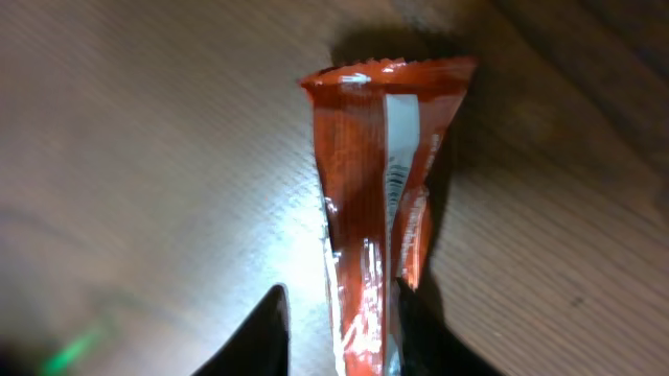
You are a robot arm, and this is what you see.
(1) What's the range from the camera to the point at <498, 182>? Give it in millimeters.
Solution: 115mm
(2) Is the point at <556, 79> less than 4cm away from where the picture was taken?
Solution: no
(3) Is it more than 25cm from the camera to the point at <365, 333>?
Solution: no
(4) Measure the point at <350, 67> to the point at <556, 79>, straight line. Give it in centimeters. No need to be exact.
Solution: 6cm
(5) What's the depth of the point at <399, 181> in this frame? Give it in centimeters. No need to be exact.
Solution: 10cm
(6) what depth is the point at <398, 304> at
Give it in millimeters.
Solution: 80mm
